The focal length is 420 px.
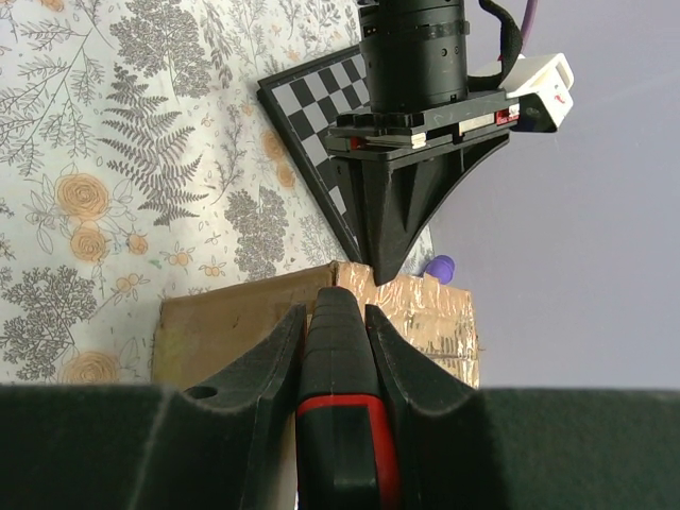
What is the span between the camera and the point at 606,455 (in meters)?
0.03

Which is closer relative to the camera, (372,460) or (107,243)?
(372,460)

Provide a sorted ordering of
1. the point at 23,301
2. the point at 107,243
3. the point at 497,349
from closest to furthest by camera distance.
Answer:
1. the point at 23,301
2. the point at 107,243
3. the point at 497,349

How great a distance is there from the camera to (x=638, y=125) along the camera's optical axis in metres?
0.61

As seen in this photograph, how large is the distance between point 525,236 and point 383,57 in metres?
0.58

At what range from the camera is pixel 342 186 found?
26.2 cm

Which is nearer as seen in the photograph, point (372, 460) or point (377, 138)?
point (372, 460)

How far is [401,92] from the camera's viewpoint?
0.738 feet

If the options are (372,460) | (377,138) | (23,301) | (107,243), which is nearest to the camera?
(372,460)

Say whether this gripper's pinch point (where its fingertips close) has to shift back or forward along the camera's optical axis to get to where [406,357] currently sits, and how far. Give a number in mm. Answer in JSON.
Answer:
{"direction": "back", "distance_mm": 55}

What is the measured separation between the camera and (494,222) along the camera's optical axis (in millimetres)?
747

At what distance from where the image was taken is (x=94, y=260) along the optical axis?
1.116 feet

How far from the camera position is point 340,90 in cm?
61.9

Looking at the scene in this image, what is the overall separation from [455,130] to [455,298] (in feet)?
0.46

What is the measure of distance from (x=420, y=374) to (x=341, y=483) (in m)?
0.03

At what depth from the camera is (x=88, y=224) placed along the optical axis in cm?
34.3

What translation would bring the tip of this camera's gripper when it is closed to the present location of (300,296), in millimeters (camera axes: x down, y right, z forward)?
(2, -22, 91)

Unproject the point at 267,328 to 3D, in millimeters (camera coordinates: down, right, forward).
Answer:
(42, -44, 254)

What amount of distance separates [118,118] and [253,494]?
0.40 meters

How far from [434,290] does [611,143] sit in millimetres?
514

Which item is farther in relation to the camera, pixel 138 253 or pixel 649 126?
pixel 649 126

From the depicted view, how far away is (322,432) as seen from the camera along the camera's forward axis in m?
0.07

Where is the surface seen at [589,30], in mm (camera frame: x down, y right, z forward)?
(-361, 391, 648)

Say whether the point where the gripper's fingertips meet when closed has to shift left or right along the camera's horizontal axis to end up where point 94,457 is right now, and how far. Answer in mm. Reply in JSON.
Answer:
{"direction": "left", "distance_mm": 17}

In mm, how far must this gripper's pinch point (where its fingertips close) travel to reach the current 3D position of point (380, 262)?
108

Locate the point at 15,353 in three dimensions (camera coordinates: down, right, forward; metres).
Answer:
(0.066, -0.229, 0.291)

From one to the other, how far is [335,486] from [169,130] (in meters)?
0.42
